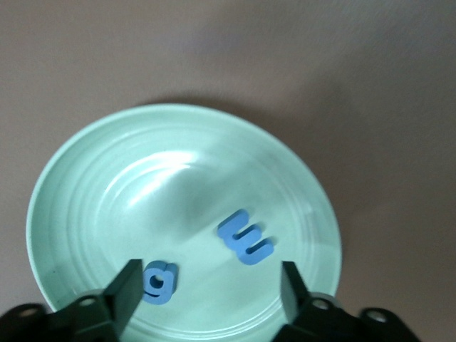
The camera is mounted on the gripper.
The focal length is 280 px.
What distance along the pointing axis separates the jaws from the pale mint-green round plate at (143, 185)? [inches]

0.9 inches

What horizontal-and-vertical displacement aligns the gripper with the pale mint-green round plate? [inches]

left: 1.9 inches; up: 2.1 inches

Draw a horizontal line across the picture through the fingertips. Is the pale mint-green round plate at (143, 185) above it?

yes

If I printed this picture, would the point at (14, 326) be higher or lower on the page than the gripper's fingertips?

lower

